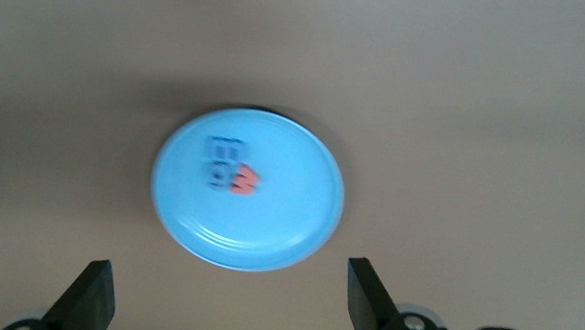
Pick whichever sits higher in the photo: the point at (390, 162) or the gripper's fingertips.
the point at (390, 162)

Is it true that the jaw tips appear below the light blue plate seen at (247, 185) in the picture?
yes

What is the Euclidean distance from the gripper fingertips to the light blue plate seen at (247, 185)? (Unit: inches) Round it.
10

